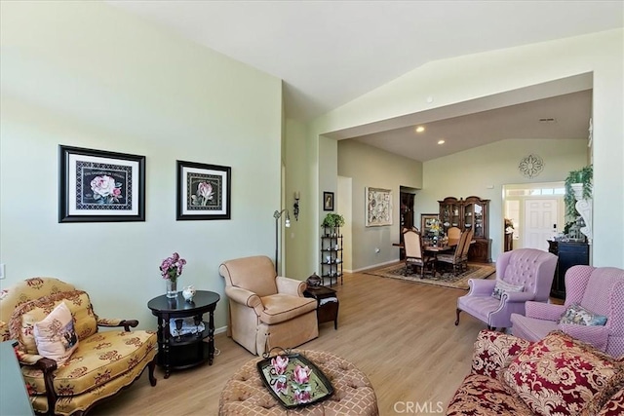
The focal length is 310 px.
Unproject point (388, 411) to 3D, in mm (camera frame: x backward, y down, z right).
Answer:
(-2264, 1486, 558)

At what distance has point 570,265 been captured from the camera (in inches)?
198

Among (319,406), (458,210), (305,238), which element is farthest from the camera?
(458,210)

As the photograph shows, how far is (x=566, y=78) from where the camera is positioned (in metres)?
3.35

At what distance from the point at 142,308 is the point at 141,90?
85.2 inches

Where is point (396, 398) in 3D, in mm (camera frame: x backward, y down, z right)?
(-2418, 1489, 657)

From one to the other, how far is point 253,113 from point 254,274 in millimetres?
2069

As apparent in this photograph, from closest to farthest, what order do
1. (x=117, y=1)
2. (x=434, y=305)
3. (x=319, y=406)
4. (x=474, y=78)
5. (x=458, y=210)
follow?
(x=319, y=406) < (x=117, y=1) < (x=474, y=78) < (x=434, y=305) < (x=458, y=210)

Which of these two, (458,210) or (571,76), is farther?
(458,210)

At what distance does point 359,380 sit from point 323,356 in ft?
1.17

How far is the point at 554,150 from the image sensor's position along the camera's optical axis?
25.7 feet

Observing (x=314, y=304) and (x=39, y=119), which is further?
(x=314, y=304)

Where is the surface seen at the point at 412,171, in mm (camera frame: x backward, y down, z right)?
(-9562, -1112, 3109)

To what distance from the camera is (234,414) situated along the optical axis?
5.08 ft

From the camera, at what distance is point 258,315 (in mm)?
3090

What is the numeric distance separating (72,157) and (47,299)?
1176 millimetres

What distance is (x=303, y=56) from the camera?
3863 millimetres

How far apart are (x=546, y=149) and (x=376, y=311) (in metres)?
6.78

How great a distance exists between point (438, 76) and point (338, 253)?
3.79 m

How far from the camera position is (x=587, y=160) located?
7.13 metres

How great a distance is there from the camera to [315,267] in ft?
19.8

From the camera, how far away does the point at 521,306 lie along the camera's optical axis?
11.0ft

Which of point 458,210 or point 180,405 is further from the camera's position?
point 458,210
